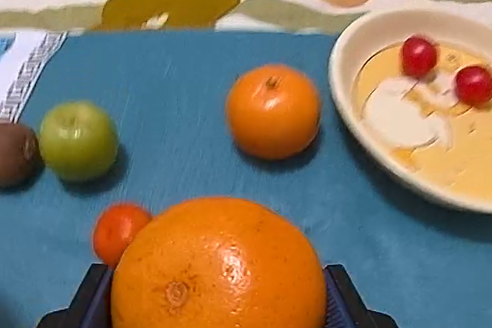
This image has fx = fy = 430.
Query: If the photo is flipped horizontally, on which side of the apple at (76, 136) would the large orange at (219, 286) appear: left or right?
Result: Left.
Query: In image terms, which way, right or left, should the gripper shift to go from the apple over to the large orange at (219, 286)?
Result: Right.
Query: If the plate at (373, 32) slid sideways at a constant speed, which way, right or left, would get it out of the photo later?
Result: Left.
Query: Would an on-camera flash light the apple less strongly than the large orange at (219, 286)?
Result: Yes.
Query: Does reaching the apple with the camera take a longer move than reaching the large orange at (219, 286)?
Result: Yes.
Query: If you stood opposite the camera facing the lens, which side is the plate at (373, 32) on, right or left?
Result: Left.
